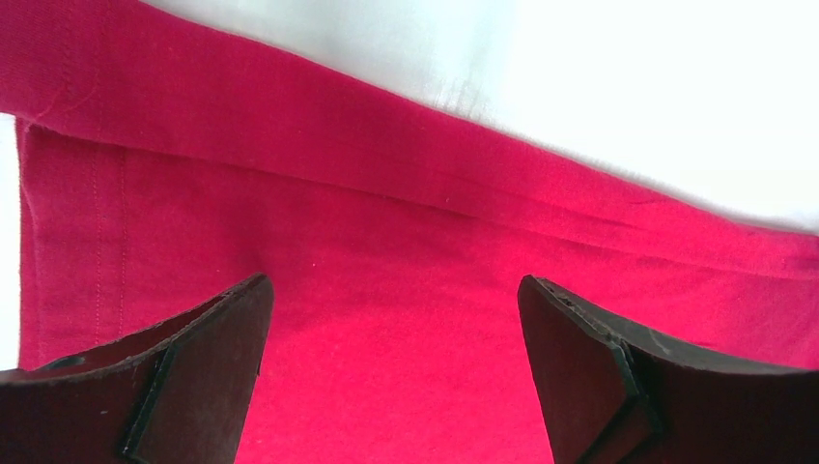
How far across, left or right, is the red cloth at (x=386, y=222) from the jaws (cm)?
Answer: Measured sideways from the fingers, the position of the red cloth at (x=386, y=222) is 0.5 cm left.
Depth of the red cloth at (x=386, y=222) from the viewer (cm)?
Answer: The distance between the lens and the red cloth at (x=386, y=222) is 16.2 cm.
